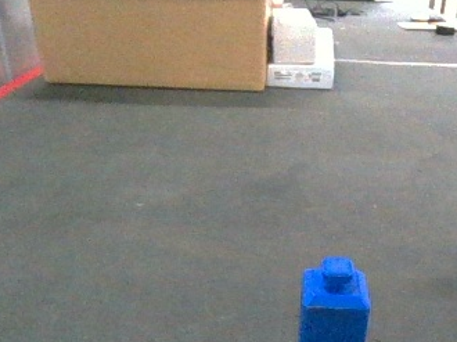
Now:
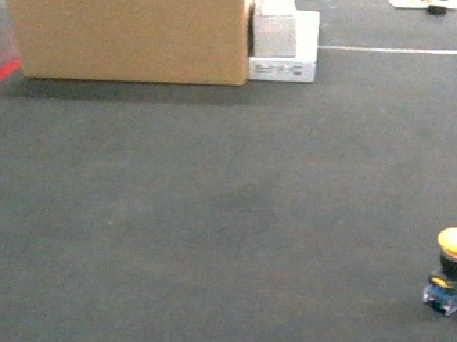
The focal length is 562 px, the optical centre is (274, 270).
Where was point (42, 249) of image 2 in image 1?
[72, 229]
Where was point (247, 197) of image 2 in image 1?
[276, 185]
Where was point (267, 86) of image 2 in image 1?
[286, 92]
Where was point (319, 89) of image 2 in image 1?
[338, 95]
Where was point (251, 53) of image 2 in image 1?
[270, 60]
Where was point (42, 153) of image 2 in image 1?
[66, 146]
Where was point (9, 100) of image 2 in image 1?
[30, 101]
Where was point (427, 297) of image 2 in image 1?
out of view
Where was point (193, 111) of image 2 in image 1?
[215, 112]
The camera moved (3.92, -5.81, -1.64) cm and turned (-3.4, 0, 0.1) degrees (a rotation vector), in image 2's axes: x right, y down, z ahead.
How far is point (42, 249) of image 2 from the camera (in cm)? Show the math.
Match in image 1: (72, 229)
Lens distortion: small
With the camera's turn undone = (72, 229) rotated by (3.4, 0, -0.1) degrees = (71, 196)
Shift in y = 196 − 249 = -53 px
Pixels from centre = 196 − 270 = -74 px
Depth = (focal length × move down − pixels from centre × move ahead) ÷ shift = (562 × (-5.81) − (-74) × (-1.64)) ÷ (-53) = (-3265.22 − 121.36) ÷ (-53) = -3386.58 ÷ (-53) = 63.9 cm
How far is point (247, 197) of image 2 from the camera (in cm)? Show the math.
Match in image 1: (276, 185)
Lens distortion: small
With the camera's turn undone = (276, 185) rotated by (3.4, 0, -0.1) degrees = (276, 151)
Shift in y = 151 − 197 = -46 px
Pixels from centre = 151 − 270 = -119 px
Depth = (focal length × move down − pixels from centre × move ahead) ÷ shift = (562 × (-5.81) − (-119) × (-1.64)) ÷ (-46) = (-3265.22 − 195.16) ÷ (-46) = -3460.38 ÷ (-46) = 75.2 cm
